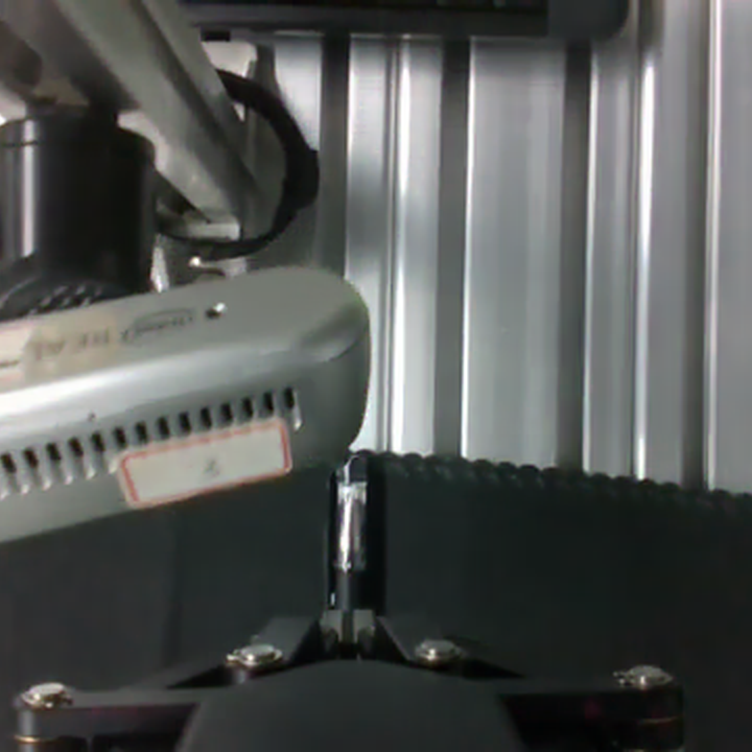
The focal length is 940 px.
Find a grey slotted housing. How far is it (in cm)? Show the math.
Location: (67, 427)
Edge pixels: (43, 316), (91, 519)
Size in the image = √((91 − 43)² + (519 − 316)²) = 209 px
Actual size ≈ 3.0 cm
Distance from the camera = focal length × actual size / size in the image = 940 × 3.0 / 209 = 13.5 cm
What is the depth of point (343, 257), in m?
0.310
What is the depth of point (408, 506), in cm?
30.7
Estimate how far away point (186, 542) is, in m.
0.307
